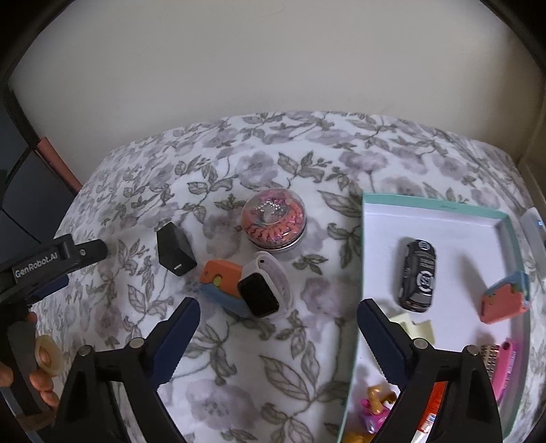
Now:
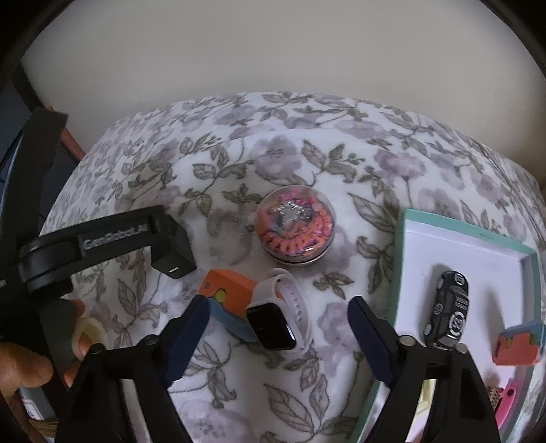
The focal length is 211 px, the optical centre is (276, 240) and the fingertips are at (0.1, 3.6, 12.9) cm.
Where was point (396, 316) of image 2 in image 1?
[362, 278]
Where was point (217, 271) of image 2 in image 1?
[213, 260]
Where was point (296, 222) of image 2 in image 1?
[274, 215]
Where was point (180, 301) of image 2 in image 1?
[184, 293]
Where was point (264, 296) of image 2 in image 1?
[250, 270]
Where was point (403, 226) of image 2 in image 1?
[363, 209]
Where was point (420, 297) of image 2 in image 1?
[389, 266]
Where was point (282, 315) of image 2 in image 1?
[265, 282]
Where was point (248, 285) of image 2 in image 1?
[238, 268]
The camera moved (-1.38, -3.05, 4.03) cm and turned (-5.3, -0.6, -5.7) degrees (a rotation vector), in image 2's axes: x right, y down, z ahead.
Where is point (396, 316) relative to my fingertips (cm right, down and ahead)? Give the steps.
Same point in image 1: (362, 278)
Lens distortion: too large to triangulate
Estimated depth ≈ 12.5 cm
Right of the camera ≈ 8.5 cm
Down from the camera ≈ 5.4 cm
Offset = (right, down, depth) − fingertips = (8.5, 5.4, 12.5) − (0.1, 3.6, 12.9) = (8.4, 1.8, -0.4) cm
Is that point where the fingertips would close? no
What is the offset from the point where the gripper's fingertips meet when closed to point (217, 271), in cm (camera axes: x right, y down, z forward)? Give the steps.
Same point in image 1: (213, 260)
Lens distortion: small
Without the rotation = (213, 260) rotated by (5.3, 0.6, 5.7) degrees = (215, 234)
Disparity in y = 234 − 271 = -37 px
Pixels from centre = 234 − 240 = -6 px
Depth = (focal length × move down − pixels from centre × move ahead) / disparity = (211 × (-3.05) − (-6) × 4.03) / (-37) = (-643.55 − (-24.18)) / (-37) = -619.37 / (-37) = 16.7 cm
Right of the camera ≈ -4.9 cm
Down from the camera ≈ 2.5 cm
Offset = (right, down, depth) − fingertips = (-4.9, 2.5, 16.7) − (0.1, 3.6, 12.9) = (-5.0, -1.1, 3.8) cm
Is that point where the fingertips would close? no
